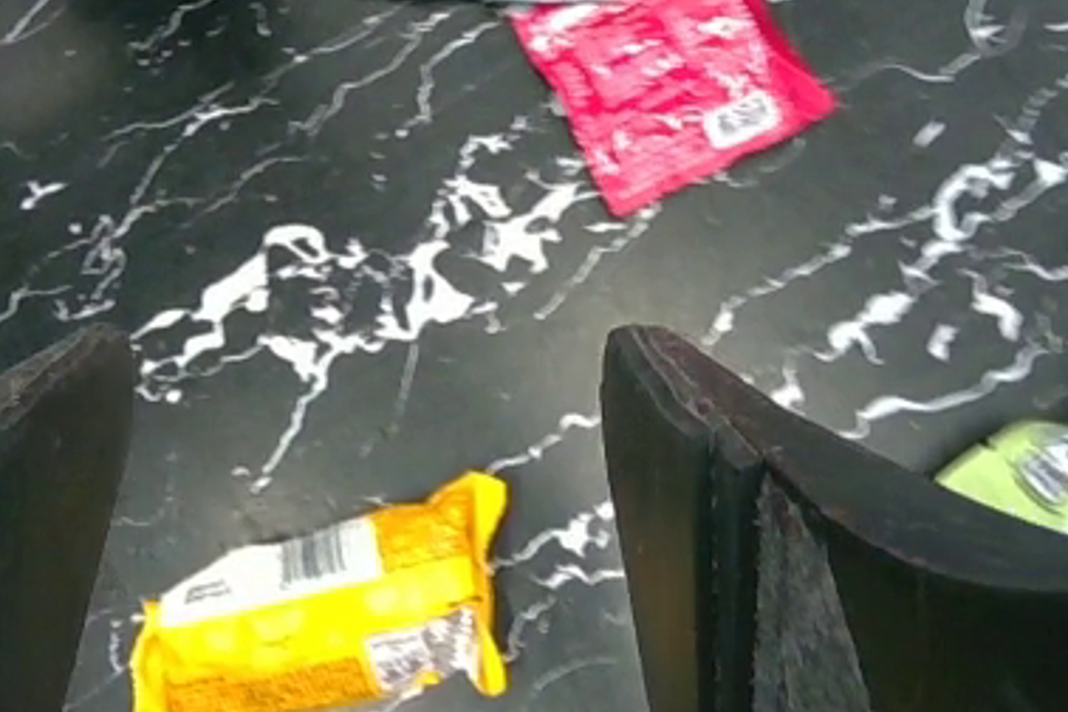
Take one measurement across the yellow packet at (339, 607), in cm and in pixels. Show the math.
True size: about 11.1 cm
Opposite edges: (137, 642), (494, 581)
Apparent size = sqrt((494 - 137)^2 + (642 - 581)^2) = 362 px
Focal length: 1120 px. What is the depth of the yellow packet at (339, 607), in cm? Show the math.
Depth = focal length * true size / apparent size = 1120 * 11.1 / 362 = 34.3 cm
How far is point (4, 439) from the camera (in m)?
0.099
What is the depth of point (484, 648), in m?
0.329
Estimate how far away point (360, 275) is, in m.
0.382
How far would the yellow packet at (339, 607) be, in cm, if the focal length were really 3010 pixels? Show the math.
Depth = focal length * true size / apparent size = 3010 * 11.1 / 362 = 92.3 cm
